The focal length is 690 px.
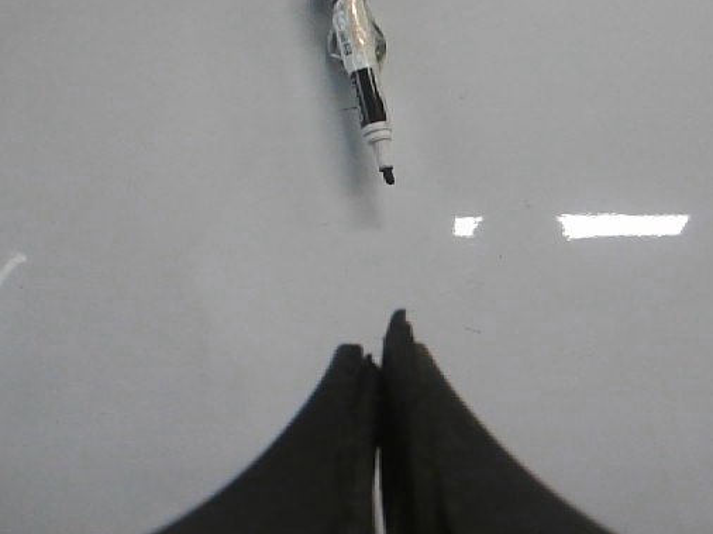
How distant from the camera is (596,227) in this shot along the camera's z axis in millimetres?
353

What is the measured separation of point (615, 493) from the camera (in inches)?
13.70

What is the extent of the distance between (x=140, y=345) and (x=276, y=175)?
0.115 metres

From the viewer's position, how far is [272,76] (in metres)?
0.373

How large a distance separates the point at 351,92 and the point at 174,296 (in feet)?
0.474

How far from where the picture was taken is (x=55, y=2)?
15.15 inches

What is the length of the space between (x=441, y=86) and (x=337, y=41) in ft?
0.197

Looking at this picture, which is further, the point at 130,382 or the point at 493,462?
the point at 130,382

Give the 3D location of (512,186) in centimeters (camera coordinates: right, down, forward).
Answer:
(8.2, -4.2, 35.9)

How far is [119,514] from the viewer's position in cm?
37.2

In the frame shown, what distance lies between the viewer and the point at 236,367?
369 millimetres

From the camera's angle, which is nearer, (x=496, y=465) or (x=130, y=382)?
(x=496, y=465)

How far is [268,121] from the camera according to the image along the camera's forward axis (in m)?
0.373

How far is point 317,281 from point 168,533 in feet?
0.992

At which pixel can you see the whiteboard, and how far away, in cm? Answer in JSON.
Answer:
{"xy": [103, 140], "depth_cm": 38.0}

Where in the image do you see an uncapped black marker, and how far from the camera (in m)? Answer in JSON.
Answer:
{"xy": [358, 55], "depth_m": 0.344}

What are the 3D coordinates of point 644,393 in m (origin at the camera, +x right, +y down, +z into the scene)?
(0.145, 0.064, 0.348)

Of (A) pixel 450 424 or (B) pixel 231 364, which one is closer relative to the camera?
(A) pixel 450 424

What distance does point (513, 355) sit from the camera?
0.355 metres
